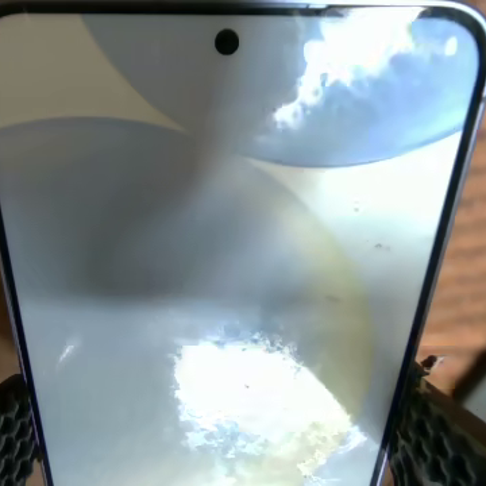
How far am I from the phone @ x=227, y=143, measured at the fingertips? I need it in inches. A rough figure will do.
2 in
